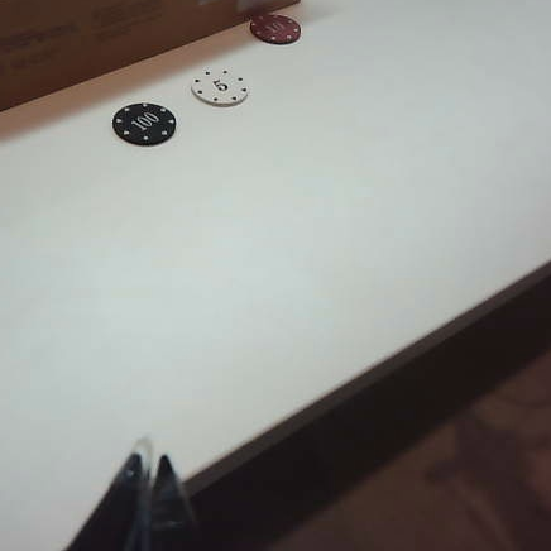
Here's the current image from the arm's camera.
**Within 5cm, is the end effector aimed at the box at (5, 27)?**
no

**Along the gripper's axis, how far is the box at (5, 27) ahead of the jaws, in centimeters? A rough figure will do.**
27cm

